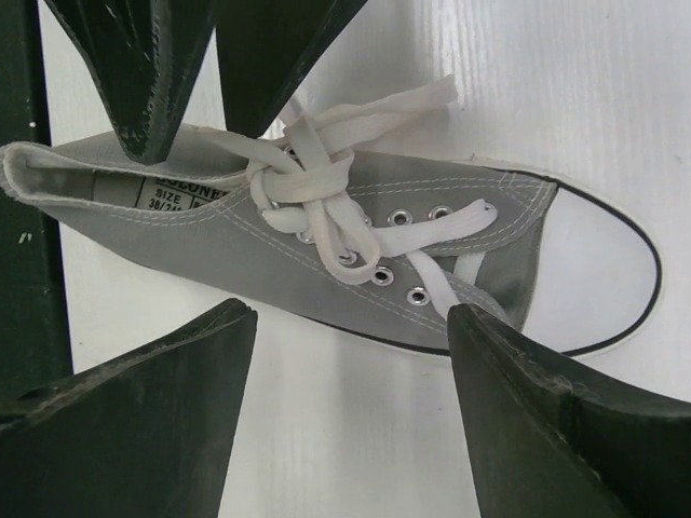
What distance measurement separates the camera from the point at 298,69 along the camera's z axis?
5.28 inches

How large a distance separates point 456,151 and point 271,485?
19.0 cm

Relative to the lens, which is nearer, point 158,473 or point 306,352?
point 158,473

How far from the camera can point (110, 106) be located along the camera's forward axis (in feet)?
0.41

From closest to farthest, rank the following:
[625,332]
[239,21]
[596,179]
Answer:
[239,21]
[625,332]
[596,179]

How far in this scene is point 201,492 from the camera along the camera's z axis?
4.02 inches

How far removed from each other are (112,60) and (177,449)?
0.09 m

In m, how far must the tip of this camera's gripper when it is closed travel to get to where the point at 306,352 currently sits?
0.09

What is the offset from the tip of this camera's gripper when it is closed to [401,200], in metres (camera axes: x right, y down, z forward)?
(0.021, -0.041, 0.034)

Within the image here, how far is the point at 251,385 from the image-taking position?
0.775ft

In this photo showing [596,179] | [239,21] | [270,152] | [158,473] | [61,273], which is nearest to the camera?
[158,473]

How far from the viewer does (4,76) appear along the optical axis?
239mm

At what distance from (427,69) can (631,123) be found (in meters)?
0.10

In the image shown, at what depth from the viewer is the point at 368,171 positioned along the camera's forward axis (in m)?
0.18

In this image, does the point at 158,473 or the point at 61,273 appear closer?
the point at 158,473

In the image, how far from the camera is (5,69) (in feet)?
0.78

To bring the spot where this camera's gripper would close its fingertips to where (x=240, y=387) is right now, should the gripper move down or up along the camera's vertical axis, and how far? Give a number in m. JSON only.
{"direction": "down", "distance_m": 0.020}

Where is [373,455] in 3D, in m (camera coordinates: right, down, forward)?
(0.014, 0.098, 0.232)

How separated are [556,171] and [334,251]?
12.3 centimetres

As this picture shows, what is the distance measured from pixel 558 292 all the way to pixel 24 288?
0.26m

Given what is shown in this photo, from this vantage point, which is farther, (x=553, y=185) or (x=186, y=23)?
(x=553, y=185)

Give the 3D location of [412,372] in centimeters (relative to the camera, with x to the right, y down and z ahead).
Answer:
(3.3, 5.5, 22.7)

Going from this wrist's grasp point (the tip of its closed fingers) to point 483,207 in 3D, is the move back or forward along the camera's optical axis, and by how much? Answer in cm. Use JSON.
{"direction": "forward", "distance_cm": 2.0}

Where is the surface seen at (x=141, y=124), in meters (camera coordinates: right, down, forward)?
(-0.053, -0.035, 0.121)

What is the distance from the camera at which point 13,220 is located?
24.4cm

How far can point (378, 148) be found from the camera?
0.22 metres

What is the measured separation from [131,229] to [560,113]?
19.2cm
